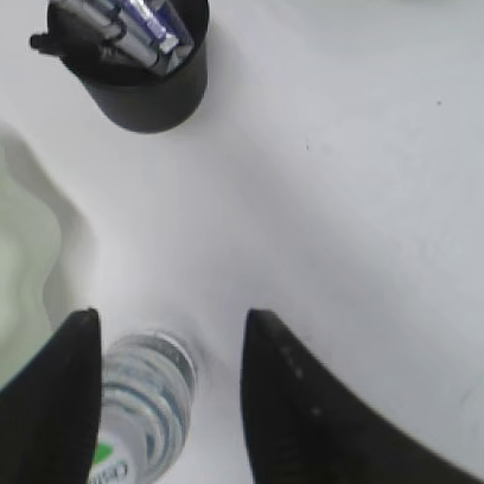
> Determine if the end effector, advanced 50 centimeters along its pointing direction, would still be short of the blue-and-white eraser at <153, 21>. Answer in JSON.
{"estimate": false}
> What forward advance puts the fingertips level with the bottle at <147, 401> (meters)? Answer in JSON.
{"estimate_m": 0.091}
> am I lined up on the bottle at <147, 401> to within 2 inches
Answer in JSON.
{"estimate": false}
